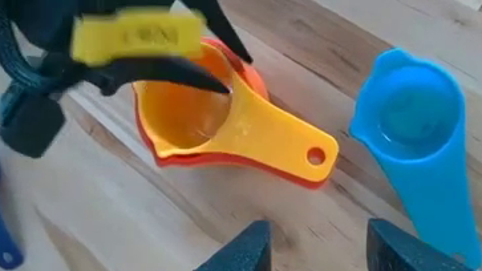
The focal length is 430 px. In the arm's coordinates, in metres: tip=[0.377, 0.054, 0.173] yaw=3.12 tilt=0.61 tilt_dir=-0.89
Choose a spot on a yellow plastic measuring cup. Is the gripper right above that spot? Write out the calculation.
Yellow plastic measuring cup: at (198, 122)
Going straight down, the gripper lands at: (415, 219)
Offset right in the image ≈ -0.130 m
Offset up in the image ≈ 0.061 m
Image right, in the arm's axes = (cos(yaw), sin(yaw)) = (cos(3.12), sin(3.12)) = (-1.000, 0.022)
Image up, in the arm's axes = (-sin(yaw), cos(yaw)) = (-0.022, -1.000)
Move = offset right × image right + offset up × image up = -0.130 × (-1.000, 0.022) + 0.061 × (-0.022, -1.000) = (0.129, -0.064) m
New position = tip + move = (0.377, 0.054) + (0.129, -0.064) = (0.506, -0.010) m
Distance to move = √(0.129² + (-0.064)²) = 0.144 m
Lined up (within 0.02 m)? 0.144 ≥ 0.02, so no
